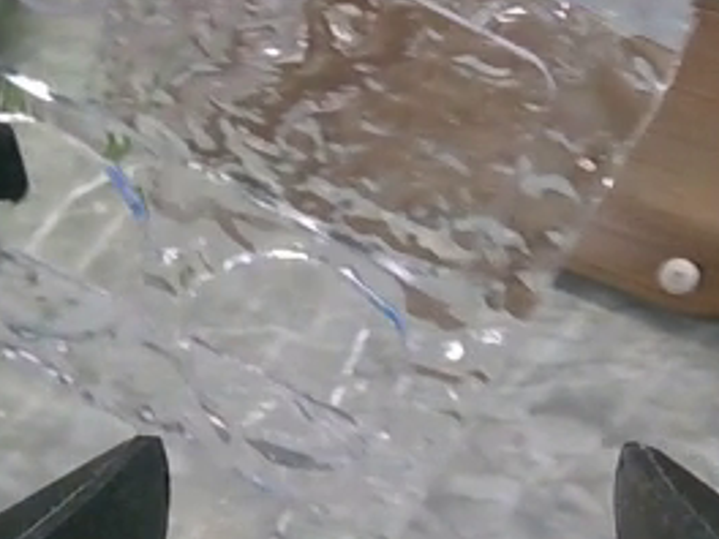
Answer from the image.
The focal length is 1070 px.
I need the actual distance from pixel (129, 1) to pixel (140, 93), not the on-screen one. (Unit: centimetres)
1.3 centimetres
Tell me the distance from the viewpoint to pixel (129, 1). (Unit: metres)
0.144 metres
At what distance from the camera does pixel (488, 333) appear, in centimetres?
15.7 centimetres
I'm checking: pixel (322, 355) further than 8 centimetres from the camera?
Yes
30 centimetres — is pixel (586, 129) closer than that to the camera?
Yes
